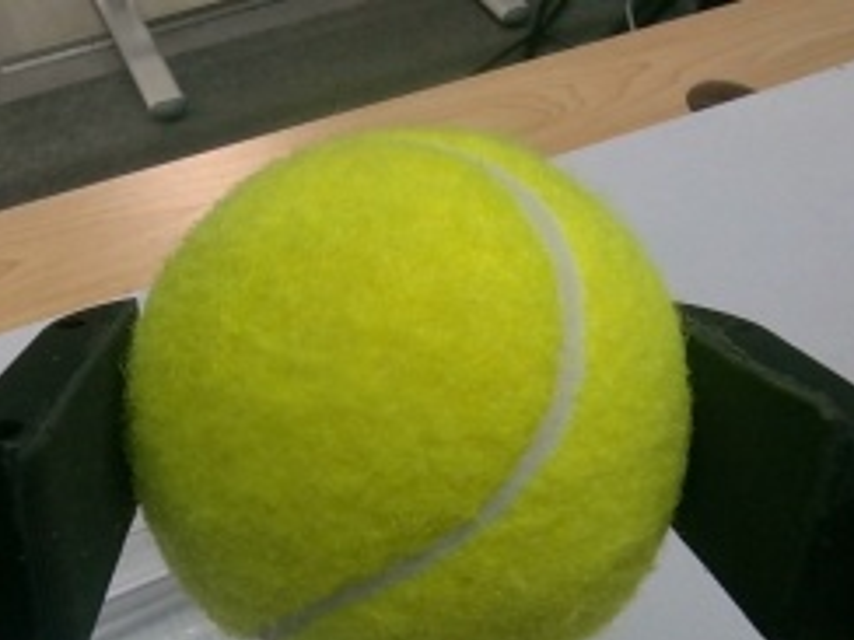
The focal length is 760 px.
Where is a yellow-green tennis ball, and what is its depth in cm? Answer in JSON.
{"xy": [411, 361], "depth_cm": 7.7}
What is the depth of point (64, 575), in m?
0.08
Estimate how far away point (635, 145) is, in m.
0.39
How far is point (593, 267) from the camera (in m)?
0.08
